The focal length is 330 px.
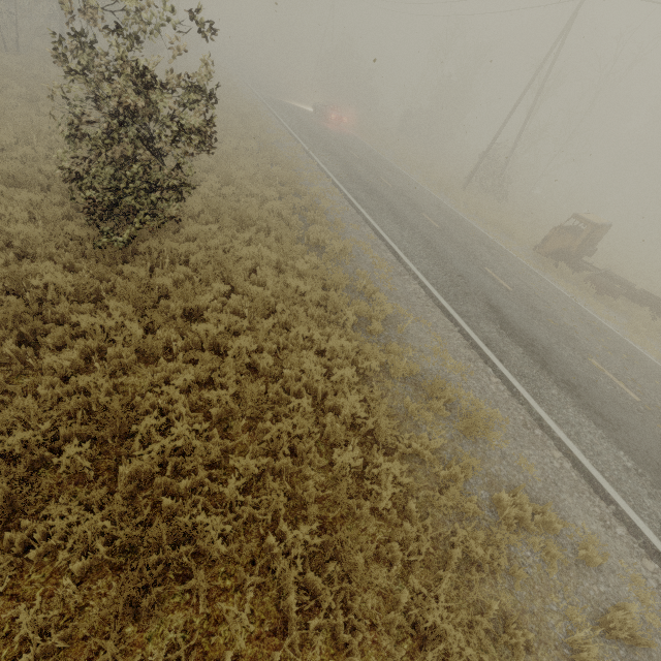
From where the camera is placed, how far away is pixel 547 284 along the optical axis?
1396cm

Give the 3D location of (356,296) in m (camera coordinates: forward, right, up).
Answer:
(9.41, 0.75, 0.96)

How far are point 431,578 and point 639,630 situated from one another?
3.14m

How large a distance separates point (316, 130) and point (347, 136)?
10.4 ft

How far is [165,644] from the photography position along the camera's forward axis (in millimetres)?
3488

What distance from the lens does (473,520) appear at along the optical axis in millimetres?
5305

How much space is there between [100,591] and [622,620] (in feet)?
21.7

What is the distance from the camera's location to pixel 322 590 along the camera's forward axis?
4.14 m

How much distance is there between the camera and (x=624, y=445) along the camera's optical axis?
7.32 meters

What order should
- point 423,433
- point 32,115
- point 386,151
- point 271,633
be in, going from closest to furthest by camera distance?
point 271,633 < point 423,433 < point 32,115 < point 386,151

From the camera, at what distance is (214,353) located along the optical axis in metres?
6.65

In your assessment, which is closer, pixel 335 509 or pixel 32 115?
pixel 335 509

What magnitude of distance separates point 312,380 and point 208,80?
599 cm

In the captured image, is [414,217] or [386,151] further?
[386,151]

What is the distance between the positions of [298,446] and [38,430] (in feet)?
11.2

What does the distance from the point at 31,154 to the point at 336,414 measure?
38.7 ft

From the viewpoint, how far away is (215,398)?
17.5ft

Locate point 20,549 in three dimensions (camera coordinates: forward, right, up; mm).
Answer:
(3646, -3424, -2421)

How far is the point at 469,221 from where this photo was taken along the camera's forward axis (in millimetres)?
18234

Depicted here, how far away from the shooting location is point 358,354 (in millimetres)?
7680

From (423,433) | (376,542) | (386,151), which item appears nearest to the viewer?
(376,542)

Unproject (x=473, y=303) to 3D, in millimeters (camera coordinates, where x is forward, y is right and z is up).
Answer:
(10625, 4599, 880)

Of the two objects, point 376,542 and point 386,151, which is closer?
point 376,542
